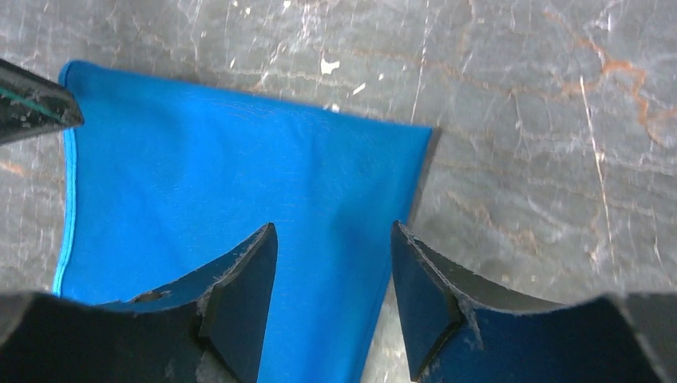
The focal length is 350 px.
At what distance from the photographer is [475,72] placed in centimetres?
16.7

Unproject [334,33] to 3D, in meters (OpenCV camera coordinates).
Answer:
(-0.001, -0.088, 0.190)

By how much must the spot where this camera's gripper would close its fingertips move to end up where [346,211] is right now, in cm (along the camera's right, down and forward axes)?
(0.7, -0.7, 3.6)

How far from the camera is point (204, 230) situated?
21.6 centimetres

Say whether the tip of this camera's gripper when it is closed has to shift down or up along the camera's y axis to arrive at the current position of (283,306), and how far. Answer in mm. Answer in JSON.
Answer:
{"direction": "down", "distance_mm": 50}

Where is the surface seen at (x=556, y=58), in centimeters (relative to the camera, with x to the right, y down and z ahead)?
(10.0, -6.1, 15.6)

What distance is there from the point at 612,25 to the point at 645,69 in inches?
0.93

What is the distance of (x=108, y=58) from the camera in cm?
24.7

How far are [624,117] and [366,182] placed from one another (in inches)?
4.63

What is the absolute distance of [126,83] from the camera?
0.23m

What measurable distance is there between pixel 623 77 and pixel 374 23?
0.12 meters

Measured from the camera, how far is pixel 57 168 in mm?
269

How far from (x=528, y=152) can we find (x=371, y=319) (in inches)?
4.54

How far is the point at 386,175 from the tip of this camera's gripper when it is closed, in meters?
0.05

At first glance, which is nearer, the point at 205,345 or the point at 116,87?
the point at 205,345

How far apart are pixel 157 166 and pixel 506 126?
0.21m

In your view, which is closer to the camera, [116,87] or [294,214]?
[294,214]

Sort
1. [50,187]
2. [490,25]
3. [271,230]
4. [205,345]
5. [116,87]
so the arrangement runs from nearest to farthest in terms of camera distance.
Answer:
1. [205,345]
2. [271,230]
3. [490,25]
4. [116,87]
5. [50,187]

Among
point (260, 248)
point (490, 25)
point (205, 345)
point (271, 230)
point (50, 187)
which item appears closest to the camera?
point (205, 345)

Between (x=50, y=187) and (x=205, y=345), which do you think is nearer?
(x=205, y=345)

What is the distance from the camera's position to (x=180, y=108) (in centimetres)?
21.7

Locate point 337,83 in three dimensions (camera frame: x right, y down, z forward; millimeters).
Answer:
(0, -60, 190)

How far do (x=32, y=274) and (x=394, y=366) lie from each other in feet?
0.99

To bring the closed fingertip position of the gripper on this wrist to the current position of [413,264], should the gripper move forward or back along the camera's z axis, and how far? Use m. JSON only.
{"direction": "back", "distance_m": 0.042}

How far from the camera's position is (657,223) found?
0.479ft

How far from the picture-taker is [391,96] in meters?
0.18

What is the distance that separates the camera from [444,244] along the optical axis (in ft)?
0.57
